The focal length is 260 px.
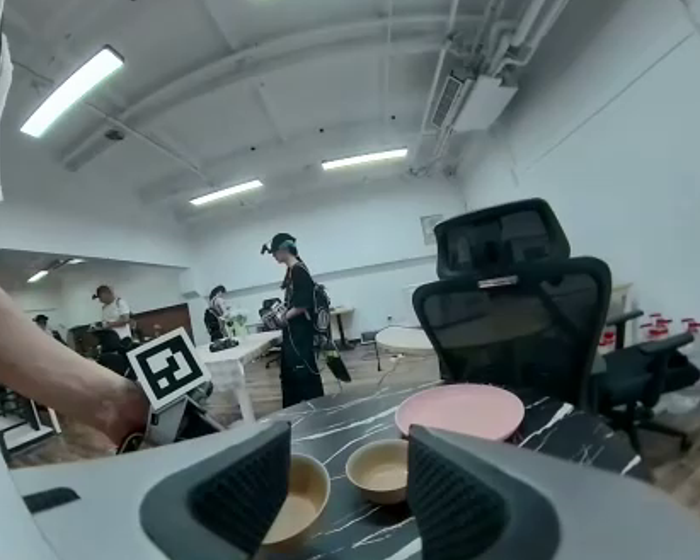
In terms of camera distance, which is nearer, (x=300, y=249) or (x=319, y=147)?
(x=319, y=147)

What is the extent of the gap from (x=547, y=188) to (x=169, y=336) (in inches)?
129.47

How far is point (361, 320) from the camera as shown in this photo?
4.88 metres

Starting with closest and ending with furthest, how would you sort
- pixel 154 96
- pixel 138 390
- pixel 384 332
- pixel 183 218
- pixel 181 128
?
pixel 138 390, pixel 384 332, pixel 154 96, pixel 181 128, pixel 183 218

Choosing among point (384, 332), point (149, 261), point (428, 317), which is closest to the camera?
point (428, 317)

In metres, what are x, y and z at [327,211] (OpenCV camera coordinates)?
(-0.417, -1.305, 4.854)

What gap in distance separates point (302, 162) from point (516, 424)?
4.55 meters

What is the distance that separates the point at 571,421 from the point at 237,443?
0.56m

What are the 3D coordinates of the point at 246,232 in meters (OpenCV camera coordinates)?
(-2.084, -0.985, 4.959)

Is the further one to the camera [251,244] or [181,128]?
[251,244]

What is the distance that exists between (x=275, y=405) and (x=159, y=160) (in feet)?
12.82

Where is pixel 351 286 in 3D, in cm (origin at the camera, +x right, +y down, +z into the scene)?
(3.3, 12.7, 487.9)

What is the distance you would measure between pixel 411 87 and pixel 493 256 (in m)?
3.38

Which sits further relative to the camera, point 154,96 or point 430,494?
point 154,96

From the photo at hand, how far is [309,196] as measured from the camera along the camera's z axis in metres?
4.87

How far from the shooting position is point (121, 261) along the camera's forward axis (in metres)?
3.43

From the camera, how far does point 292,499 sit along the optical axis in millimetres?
229

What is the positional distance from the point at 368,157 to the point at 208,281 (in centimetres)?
402.8

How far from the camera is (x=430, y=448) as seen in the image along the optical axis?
0.07 meters

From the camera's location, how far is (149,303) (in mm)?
4352

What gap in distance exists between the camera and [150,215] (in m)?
4.03

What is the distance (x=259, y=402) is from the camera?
2.54m

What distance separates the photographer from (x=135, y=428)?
18.8 centimetres
